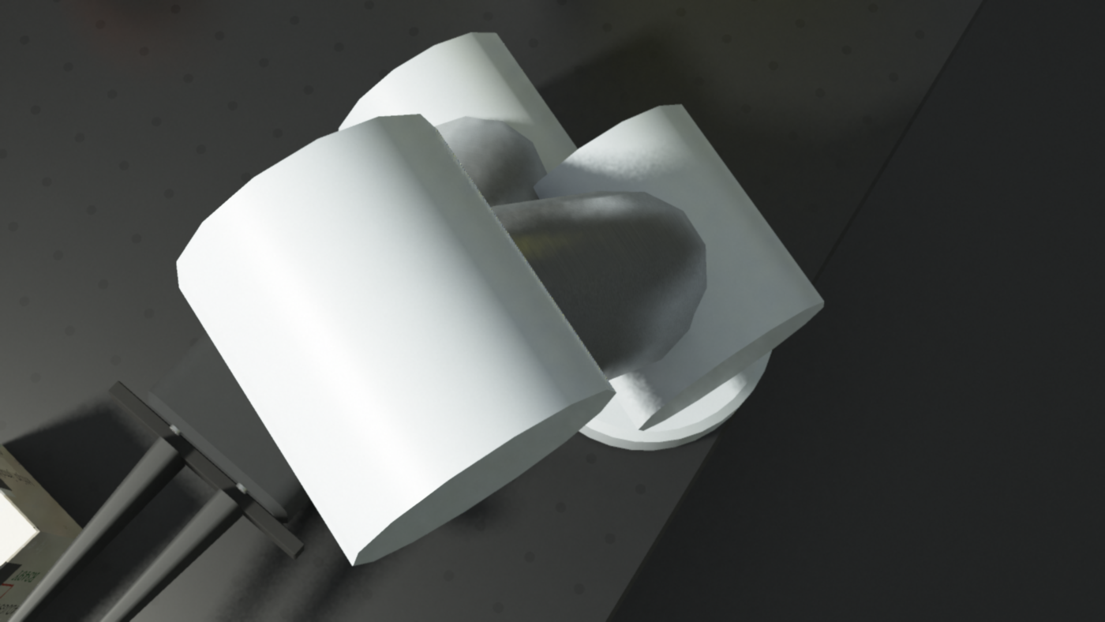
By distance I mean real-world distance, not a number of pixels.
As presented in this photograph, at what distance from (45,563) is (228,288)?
28.2 centimetres

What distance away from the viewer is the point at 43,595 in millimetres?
530

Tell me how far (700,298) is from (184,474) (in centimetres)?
27.0

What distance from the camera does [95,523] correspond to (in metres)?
0.537

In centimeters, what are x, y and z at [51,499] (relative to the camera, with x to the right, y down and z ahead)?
(-22.3, 8.4, 63.7)

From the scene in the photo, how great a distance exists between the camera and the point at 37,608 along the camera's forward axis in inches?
20.94

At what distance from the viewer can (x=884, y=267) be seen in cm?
142.3

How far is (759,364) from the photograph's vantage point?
2.045ft

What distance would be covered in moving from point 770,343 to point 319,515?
0.730ft

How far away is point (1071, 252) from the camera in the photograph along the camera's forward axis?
1428 mm

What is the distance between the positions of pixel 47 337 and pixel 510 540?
0.764 feet

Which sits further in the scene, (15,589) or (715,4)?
(715,4)

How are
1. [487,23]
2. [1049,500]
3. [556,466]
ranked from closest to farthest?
[556,466], [487,23], [1049,500]

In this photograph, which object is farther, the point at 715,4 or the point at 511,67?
the point at 715,4

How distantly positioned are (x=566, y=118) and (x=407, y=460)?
1.168 ft

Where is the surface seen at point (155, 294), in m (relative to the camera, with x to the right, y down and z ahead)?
(-0.184, -0.008, 0.664)

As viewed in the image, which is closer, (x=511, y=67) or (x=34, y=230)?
(x=511, y=67)

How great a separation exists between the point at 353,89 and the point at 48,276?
0.548 ft

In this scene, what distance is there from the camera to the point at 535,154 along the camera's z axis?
0.570m

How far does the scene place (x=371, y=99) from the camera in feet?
1.908

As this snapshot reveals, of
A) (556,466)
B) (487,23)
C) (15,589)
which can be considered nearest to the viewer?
(15,589)

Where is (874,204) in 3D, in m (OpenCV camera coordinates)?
(0.323, -0.107, 1.438)

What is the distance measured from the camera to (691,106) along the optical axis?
687 mm
